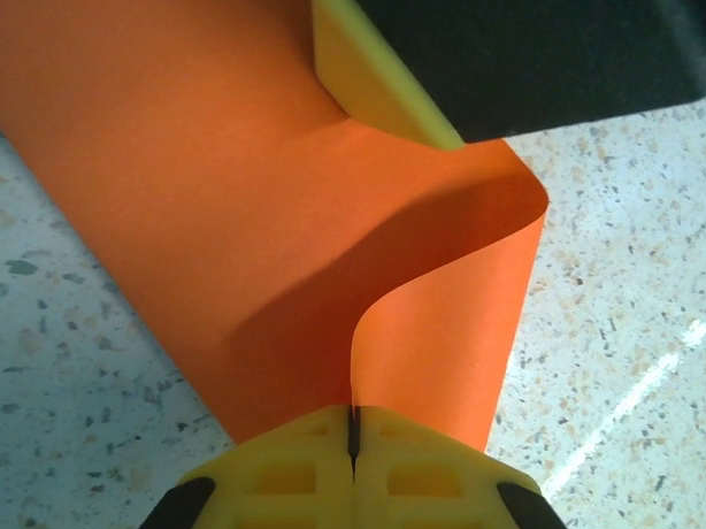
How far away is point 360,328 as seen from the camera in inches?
3.81

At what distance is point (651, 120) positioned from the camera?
0.456 ft

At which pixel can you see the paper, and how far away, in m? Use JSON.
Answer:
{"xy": [201, 186], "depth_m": 0.096}

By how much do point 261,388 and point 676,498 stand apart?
5.53 inches

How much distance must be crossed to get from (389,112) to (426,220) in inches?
1.42

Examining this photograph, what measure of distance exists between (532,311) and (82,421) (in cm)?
11.4

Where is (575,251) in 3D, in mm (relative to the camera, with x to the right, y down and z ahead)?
(65, -4, 130)

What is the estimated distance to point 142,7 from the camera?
9.1cm

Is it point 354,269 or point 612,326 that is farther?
point 612,326

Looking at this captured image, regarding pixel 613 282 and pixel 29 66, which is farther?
pixel 613 282

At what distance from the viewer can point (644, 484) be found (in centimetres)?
13.9

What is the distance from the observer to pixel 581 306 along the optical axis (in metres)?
0.13

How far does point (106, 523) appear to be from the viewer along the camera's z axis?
0.303 ft

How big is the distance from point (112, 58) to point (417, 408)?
99 millimetres

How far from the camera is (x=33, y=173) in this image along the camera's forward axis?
87 millimetres

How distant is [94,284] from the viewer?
3.60 inches

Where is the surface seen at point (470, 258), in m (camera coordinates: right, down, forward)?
(0.027, -0.001, 0.104)

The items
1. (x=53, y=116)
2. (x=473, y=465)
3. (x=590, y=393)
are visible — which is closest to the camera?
(x=473, y=465)
